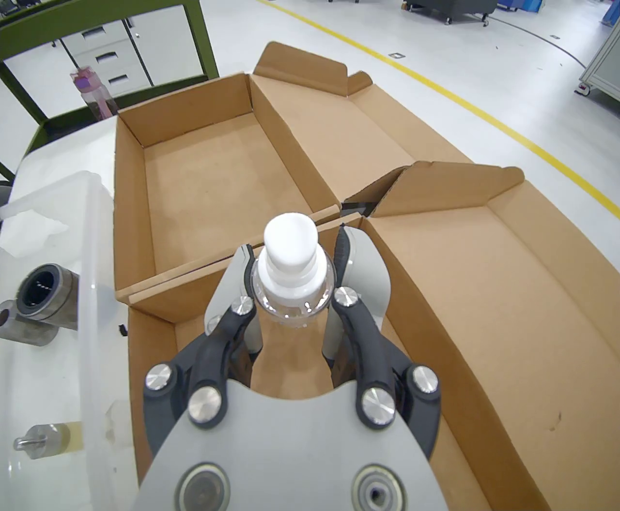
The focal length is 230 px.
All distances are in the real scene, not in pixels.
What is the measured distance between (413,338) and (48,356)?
1.227 feet

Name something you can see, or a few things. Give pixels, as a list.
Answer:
- white plastic cap (290,272)

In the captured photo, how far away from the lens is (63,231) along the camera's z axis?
0.835 feet

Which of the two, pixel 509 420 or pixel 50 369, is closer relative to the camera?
pixel 509 420

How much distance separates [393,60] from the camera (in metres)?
1.837

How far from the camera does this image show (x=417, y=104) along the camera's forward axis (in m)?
1.499

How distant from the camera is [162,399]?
64 millimetres

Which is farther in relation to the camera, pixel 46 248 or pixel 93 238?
pixel 46 248

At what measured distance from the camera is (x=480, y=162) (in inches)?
47.45

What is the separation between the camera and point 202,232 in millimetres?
293

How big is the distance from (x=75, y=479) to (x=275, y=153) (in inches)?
16.77

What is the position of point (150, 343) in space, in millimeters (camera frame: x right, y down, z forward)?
(-126, 80, 190)

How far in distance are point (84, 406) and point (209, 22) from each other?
388.8cm

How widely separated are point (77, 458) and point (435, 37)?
333.4cm

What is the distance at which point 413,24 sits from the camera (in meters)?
2.315

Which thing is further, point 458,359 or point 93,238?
point 93,238

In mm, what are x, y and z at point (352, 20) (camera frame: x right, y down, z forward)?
(576, -2555, 2428)

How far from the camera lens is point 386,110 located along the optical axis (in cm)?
41.6
